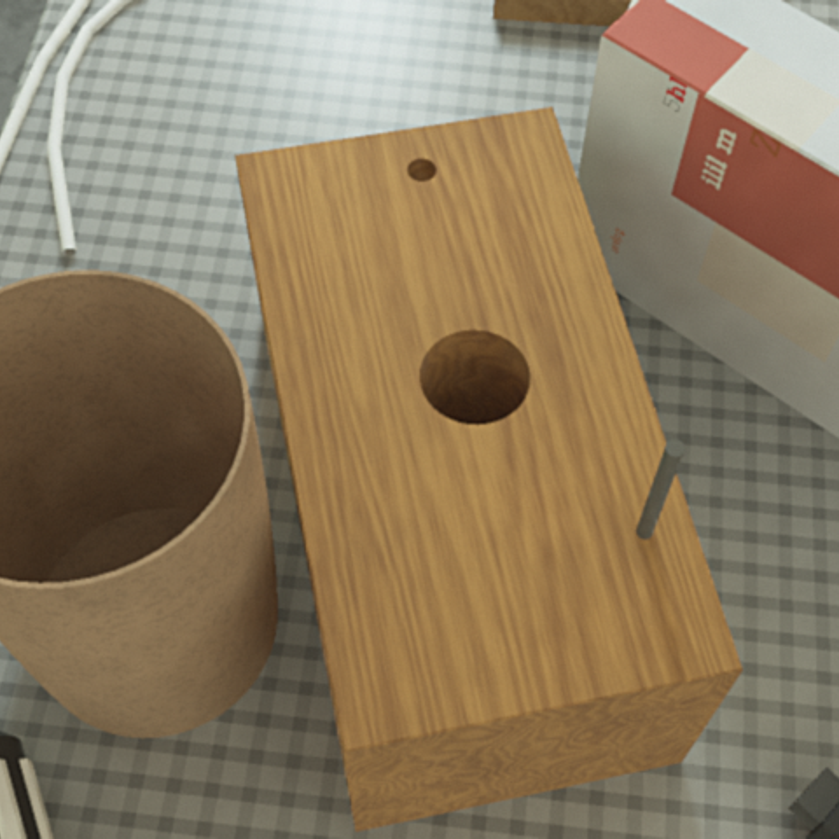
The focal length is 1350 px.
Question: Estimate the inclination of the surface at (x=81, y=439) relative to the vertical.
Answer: approx. 2 degrees

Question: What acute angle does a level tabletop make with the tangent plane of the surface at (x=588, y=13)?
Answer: approx. 90 degrees

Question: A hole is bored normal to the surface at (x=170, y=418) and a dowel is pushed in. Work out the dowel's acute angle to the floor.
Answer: approx. 2 degrees

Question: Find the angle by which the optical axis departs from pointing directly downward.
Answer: approx. 29 degrees

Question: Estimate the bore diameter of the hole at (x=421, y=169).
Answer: approx. 0.3in

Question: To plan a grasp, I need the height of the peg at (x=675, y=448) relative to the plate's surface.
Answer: approx. 1.7in

